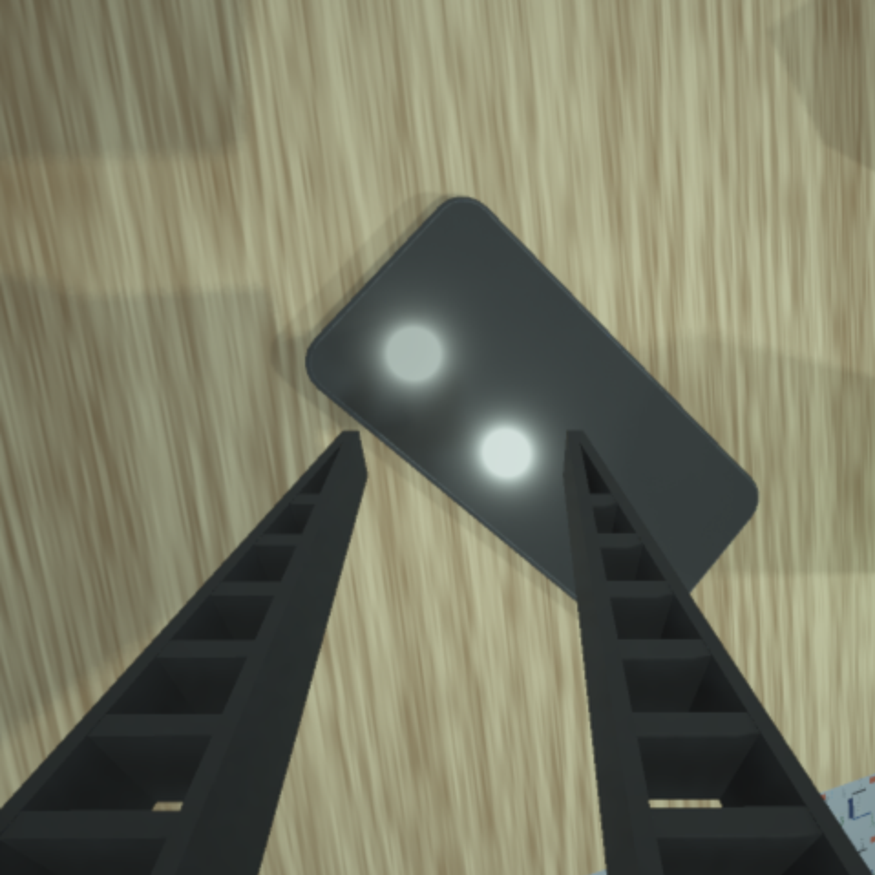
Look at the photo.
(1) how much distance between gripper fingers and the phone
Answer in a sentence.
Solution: The Euclidean distance from the gripper fingertips to the phone is 0.077m.
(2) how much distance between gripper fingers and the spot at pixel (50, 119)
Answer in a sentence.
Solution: The Euclidean distance from the gripper fingertips to the spot at pixel (50, 119) is 0.151m.
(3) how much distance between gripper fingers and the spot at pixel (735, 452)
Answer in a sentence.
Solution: The Euclidean distance from the gripper fingertips to the spot at pixel (735, 452) is 0.144m.
